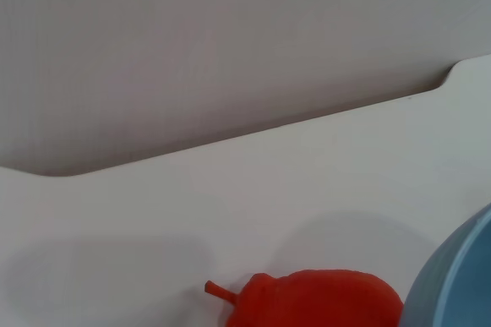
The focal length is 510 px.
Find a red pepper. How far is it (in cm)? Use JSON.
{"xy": [336, 297], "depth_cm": 23.6}
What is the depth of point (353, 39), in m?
0.370
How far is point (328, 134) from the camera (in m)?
0.378
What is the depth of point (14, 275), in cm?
26.5
